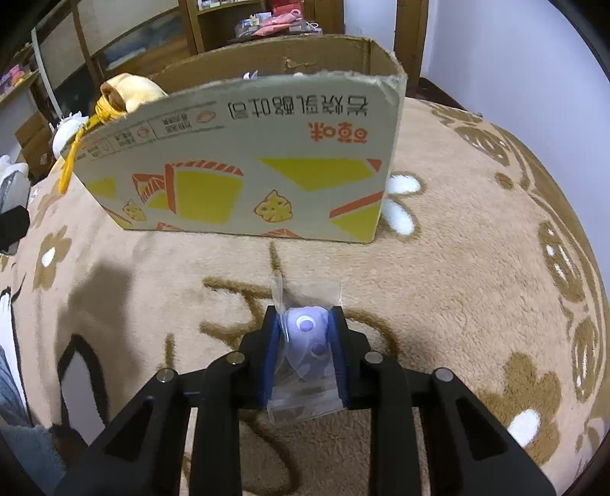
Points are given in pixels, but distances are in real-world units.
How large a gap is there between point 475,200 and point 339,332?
17.0 cm

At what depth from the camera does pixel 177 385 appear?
0.201 feet

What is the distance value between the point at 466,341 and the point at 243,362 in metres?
0.127

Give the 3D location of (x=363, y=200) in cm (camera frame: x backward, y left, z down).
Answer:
(-11.9, -3.1, -2.8)

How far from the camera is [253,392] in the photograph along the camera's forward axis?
0.204 ft

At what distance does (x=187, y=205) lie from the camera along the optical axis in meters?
0.142

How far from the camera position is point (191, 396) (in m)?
0.061

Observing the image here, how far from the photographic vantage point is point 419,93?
4.545 feet

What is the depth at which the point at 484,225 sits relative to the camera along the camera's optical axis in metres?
0.148

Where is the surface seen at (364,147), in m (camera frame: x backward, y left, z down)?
(-0.091, -0.026, -0.045)

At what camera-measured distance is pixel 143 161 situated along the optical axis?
108 millimetres

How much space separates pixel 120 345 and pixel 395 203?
238 millimetres

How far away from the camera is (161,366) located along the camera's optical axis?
0.120 metres

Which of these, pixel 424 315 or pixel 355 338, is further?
pixel 424 315

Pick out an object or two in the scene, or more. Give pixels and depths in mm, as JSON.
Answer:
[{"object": "little bagged purple toy", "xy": [307, 334], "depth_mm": 105}, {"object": "box", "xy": [244, 160], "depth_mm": 106}]

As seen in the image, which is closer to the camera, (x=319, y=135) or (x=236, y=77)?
(x=319, y=135)

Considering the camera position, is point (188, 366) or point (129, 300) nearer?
point (188, 366)

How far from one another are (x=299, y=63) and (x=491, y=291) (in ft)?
0.796
